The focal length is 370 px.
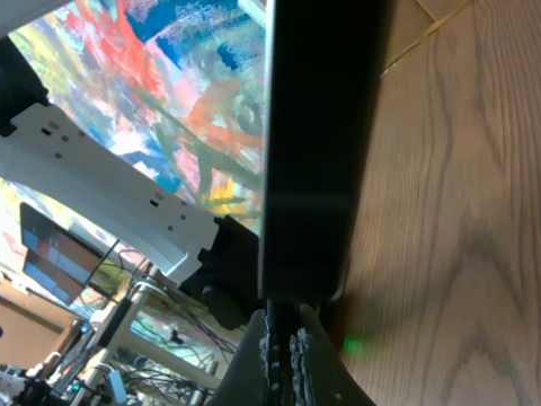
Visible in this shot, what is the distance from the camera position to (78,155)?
31.3 cm

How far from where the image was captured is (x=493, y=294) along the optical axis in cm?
27.6

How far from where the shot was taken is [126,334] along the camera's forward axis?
1377 mm

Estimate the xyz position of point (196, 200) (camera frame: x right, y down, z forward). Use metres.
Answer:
(-0.266, -0.011, 1.324)

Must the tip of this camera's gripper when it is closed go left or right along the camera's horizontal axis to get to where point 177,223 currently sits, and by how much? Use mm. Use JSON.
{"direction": "left", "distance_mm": 87}

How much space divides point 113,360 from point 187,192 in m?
0.696

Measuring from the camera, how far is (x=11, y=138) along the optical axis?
287 millimetres

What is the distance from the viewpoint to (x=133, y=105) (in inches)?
42.23

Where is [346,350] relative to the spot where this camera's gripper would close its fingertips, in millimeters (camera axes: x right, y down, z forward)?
(77, 116, 278)

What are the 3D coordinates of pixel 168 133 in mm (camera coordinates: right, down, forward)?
(-312, -212, 1119)

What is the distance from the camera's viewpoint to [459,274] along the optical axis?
0.312m

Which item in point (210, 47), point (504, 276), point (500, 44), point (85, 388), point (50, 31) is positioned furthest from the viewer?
point (85, 388)

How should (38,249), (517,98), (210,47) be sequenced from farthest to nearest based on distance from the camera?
(38,249)
(210,47)
(517,98)

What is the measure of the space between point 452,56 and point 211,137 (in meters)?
0.694

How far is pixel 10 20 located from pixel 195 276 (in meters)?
0.241

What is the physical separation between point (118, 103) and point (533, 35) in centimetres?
101.0

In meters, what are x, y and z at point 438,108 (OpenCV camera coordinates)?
(0.230, -0.129, 0.496)

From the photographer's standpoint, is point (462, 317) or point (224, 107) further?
point (224, 107)

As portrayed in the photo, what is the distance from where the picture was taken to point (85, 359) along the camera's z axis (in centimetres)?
135.7

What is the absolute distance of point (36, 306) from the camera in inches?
136.69

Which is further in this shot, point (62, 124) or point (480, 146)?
point (480, 146)

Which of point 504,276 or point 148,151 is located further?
point 148,151

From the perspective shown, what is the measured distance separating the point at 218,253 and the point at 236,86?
2.157 ft

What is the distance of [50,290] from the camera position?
2305mm

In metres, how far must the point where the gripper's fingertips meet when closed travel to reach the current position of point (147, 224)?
0.258

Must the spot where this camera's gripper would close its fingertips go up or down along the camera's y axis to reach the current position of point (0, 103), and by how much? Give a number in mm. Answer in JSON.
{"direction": "up", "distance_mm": 114}

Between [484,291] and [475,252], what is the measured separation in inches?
1.57
